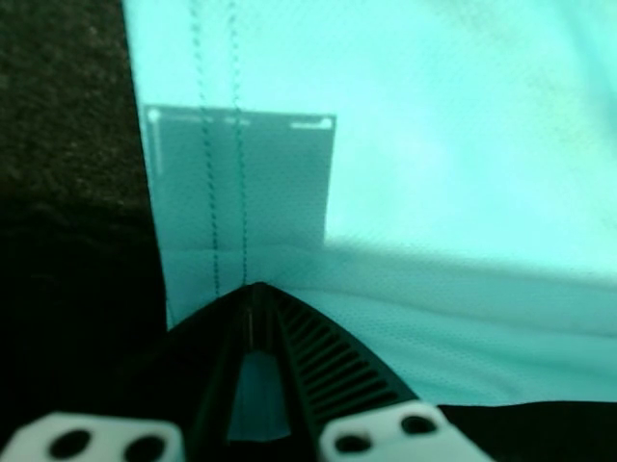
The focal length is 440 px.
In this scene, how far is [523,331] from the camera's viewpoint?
154mm

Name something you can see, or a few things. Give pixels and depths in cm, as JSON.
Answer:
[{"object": "grey label", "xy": [241, 183], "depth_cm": 11.5}, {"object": "hem", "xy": [241, 280], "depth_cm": 12.6}]

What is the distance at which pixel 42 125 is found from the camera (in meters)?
0.102

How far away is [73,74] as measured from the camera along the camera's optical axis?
98 millimetres

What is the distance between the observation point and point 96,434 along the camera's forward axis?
0.235ft

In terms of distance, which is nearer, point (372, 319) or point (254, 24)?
point (254, 24)

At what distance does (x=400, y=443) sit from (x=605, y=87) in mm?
106

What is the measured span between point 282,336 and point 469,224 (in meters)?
0.066

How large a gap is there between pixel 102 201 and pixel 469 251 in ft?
0.346

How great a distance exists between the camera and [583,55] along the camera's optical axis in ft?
0.368

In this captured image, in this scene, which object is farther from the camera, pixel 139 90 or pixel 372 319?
pixel 372 319

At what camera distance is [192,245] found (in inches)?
4.67

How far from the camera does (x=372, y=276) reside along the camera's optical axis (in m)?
0.134

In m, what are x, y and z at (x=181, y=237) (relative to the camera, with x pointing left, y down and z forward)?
(0.031, 0.003, 0.117)

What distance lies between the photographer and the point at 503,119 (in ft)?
0.388

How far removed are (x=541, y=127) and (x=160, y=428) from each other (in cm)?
11.8

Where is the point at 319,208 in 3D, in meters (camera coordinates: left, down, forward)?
(-0.006, -0.005, 0.121)
